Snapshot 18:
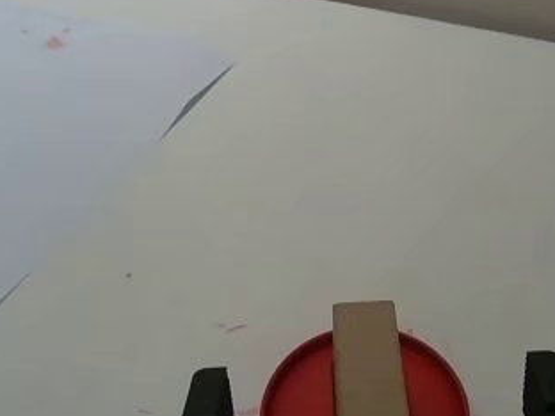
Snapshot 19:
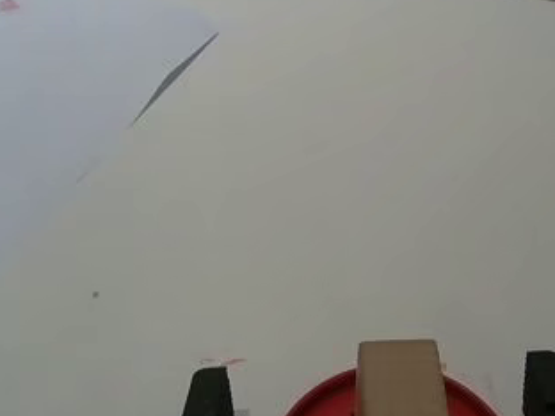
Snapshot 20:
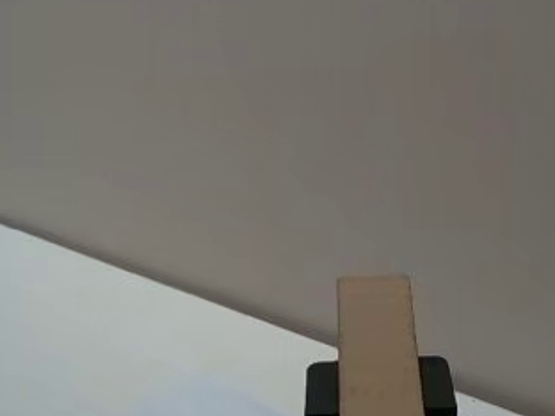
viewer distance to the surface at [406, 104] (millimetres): 343
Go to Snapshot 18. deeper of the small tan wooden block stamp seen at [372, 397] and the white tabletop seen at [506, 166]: white tabletop
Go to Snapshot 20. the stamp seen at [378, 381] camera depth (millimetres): 158
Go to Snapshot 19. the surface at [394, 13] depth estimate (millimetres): 320
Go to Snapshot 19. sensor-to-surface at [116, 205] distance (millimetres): 252
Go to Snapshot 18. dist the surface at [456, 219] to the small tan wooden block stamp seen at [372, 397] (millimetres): 116
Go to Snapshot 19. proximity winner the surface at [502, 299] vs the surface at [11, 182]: surface at [502, 299]
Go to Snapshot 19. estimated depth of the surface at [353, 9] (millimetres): 324
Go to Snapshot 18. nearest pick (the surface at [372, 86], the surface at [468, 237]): surface at [468, 237]
